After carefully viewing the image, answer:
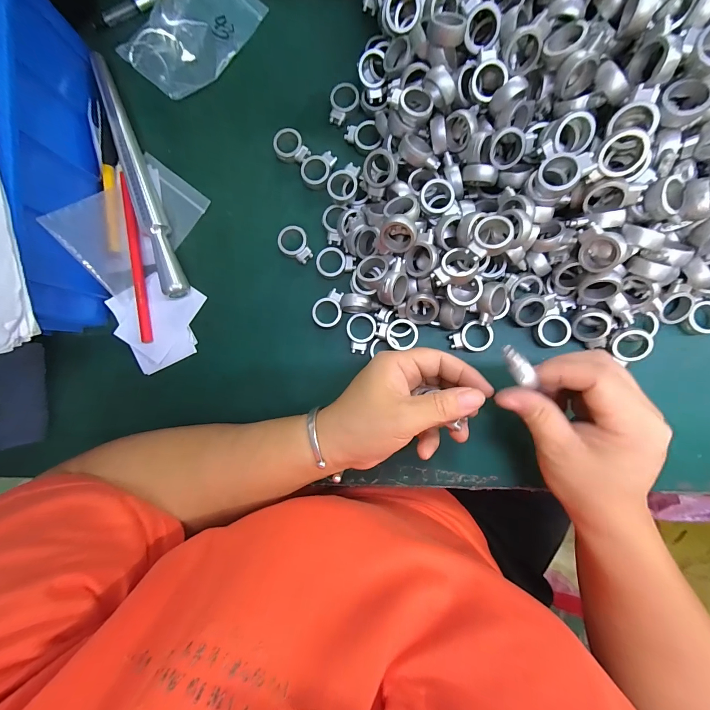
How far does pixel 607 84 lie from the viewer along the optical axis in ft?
0.670

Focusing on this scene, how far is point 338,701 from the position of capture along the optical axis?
13.0 centimetres

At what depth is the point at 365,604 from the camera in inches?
6.67

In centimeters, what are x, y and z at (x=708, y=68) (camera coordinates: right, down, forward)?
(20.9, -17.0, 18.7)

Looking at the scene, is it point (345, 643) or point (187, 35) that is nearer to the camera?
point (345, 643)

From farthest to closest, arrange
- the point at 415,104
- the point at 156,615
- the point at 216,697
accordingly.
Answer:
the point at 415,104, the point at 156,615, the point at 216,697

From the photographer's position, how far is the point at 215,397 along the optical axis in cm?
28.7

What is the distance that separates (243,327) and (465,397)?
0.200m

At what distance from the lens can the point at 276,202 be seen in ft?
0.941

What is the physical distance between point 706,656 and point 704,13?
15.01 inches

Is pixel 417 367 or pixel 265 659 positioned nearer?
pixel 265 659

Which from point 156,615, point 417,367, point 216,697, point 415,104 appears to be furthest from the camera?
point 415,104

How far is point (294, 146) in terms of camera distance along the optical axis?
28.0cm

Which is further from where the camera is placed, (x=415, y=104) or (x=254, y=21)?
(x=254, y=21)

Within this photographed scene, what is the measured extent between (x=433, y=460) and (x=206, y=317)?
0.789 feet

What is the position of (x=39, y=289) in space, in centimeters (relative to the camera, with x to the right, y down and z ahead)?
(-27.2, -5.7, 27.1)

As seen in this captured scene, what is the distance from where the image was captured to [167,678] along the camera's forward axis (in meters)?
0.113

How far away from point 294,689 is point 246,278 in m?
0.272

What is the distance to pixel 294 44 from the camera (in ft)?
0.949

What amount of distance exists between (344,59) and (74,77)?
0.771 ft

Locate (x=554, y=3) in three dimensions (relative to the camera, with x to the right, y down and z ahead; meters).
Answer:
(0.134, -0.236, 0.212)

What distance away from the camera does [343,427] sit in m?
0.208
